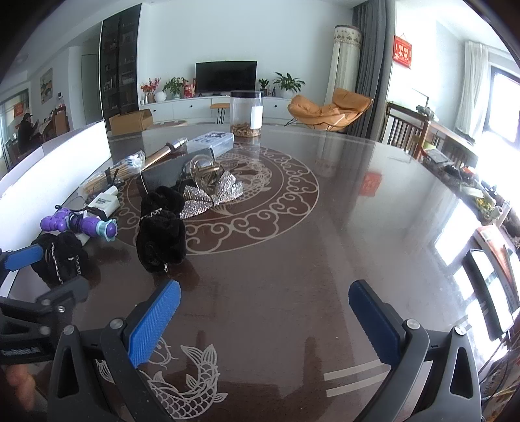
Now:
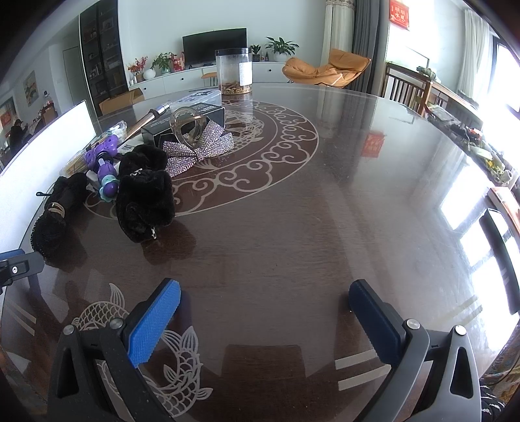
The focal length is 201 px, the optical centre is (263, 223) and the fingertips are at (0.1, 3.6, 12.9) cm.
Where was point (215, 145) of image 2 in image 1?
[229, 192]
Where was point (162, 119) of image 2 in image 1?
[177, 155]
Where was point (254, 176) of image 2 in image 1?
[263, 225]
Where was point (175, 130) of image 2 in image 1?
[196, 177]
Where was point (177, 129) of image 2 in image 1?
[197, 176]
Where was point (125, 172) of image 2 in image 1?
[146, 210]
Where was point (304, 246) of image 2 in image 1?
[303, 287]
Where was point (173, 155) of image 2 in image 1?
[192, 198]
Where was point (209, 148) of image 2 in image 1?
[223, 195]
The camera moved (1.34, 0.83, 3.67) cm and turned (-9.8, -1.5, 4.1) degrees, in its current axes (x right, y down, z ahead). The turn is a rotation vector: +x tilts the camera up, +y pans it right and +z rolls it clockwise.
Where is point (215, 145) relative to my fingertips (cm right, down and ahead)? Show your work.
Same point in image 1: (229, 192)
Lens distortion: too large to triangulate
Depth by eye ≈ 19.6 cm
Right of the camera ≈ -5.0 cm
Down from the camera ≈ -8.2 cm
From the fingertips = (right, down, depth) - fingertips = (-5.0, -8.2, 19.6) - (0.1, 3.6, 12.9) = (-5.1, -11.8, 6.7) cm
Would closing now pinch that exact spot? no
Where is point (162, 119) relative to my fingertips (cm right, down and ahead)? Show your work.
Same point in image 1: (177, 155)
Lens distortion: too large to triangulate
Depth by eye ≈ 21.6 cm
Right of the camera ≈ -13.5 cm
Down from the camera ≈ -13.9 cm
From the fingertips = (right, down, depth) - fingertips = (-13.5, -13.9, 21.6) - (0.1, 3.6, 12.9) = (-13.6, -17.5, 8.7) cm
Would closing now pinch that exact spot? no
